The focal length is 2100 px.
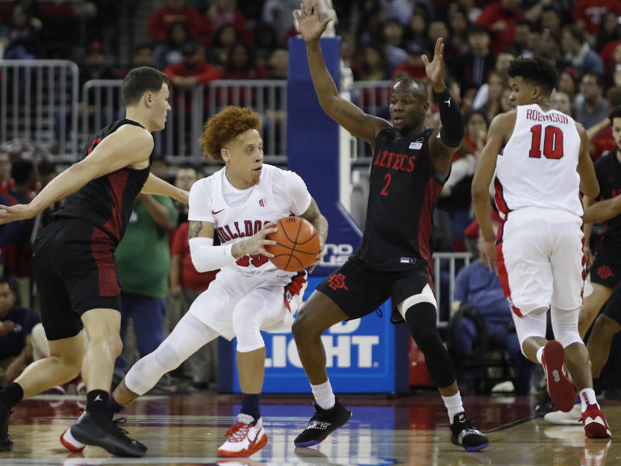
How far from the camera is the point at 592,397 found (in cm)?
1271

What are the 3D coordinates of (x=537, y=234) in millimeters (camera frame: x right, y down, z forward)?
(1369, 11, 12727)

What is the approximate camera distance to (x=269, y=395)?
18.9 metres

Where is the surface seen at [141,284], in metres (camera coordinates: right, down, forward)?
(-1.59, 0.49, 19.76)

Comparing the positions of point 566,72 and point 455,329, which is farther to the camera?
point 566,72

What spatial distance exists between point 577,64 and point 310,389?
978cm

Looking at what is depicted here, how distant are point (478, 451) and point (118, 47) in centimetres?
2564

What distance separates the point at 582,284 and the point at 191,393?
7542mm

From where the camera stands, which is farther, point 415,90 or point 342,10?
point 342,10

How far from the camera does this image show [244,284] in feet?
39.7

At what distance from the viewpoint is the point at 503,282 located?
13.3 m

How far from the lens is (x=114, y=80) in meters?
28.6

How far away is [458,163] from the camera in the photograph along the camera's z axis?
23198 mm

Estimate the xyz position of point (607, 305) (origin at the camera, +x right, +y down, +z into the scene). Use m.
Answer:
(2.24, 0.55, 15.88)

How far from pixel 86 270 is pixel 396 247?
6.49 feet

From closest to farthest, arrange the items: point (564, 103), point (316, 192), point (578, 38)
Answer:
1. point (316, 192)
2. point (564, 103)
3. point (578, 38)

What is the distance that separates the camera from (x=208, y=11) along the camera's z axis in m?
34.5

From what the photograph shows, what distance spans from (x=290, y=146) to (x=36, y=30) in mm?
15684

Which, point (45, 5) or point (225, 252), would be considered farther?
point (45, 5)

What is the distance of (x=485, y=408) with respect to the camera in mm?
16882

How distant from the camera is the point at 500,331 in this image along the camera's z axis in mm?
19900

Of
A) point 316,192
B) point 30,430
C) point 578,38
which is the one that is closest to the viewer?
point 30,430

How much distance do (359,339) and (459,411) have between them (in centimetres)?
670
